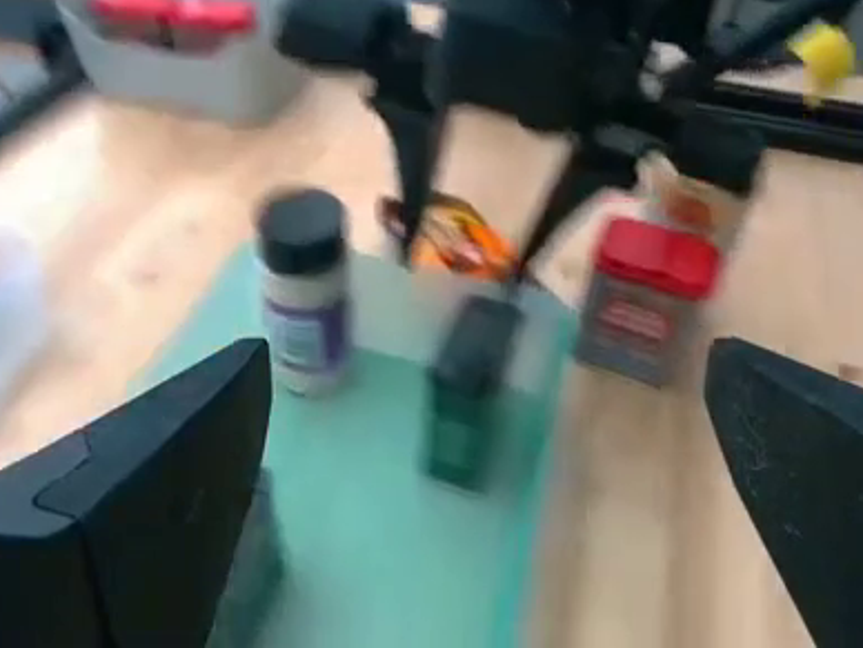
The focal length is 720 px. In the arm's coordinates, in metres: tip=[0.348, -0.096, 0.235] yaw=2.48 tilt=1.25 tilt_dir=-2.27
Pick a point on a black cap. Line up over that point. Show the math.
Black cap: at (301, 217)
Going straight down, the gripper lands: below the image
Offset right in the image ≈ -0.055 m
Offset up in the image ≈ 0.208 m
Image right, in the arm's axes = (cos(yaw), sin(yaw)) = (cos(2.48), sin(2.48)) = (-0.789, 0.614)
Image up, in the arm's axes = (-sin(yaw), cos(yaw)) = (-0.614, -0.789)
Move = offset right * image right + offset up * image up = -0.055 * (-0.789, 0.614) + 0.208 * (-0.614, -0.789) = (-0.084, -0.198) m
New position = tip + move = (0.348, -0.096) + (-0.084, -0.198) = (0.264, -0.294) m
Distance to move = sqrt((-0.084)^2 + (-0.198)^2) = 0.215 m
Lined up already (within 0.02 m)? 0.215 >= 0.02, so no
